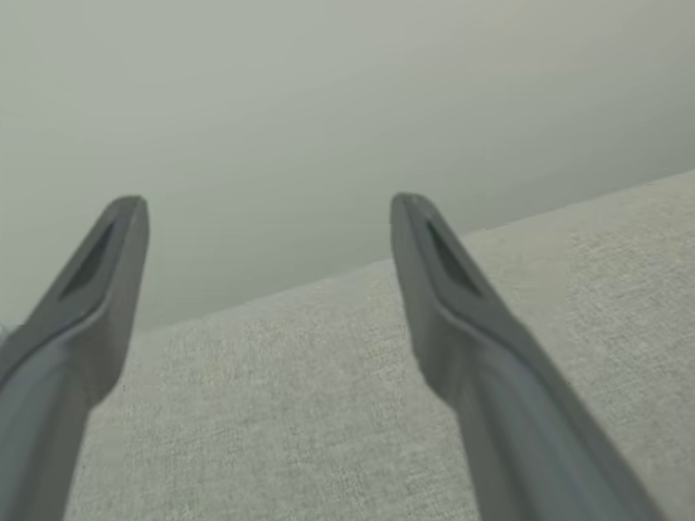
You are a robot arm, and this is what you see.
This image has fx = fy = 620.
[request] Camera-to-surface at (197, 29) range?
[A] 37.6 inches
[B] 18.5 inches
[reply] B
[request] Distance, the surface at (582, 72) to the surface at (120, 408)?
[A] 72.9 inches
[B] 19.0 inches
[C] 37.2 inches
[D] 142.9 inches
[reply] B
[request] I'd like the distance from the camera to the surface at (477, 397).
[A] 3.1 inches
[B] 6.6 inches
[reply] A
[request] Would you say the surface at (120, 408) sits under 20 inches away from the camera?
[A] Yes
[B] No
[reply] A
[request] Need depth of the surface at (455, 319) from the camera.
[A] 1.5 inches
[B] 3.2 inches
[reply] B
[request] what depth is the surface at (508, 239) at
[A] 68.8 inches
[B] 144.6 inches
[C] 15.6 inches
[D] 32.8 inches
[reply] C
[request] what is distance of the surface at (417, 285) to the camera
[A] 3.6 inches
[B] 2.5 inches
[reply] A
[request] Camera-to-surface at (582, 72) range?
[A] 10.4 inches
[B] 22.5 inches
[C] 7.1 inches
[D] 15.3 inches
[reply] B
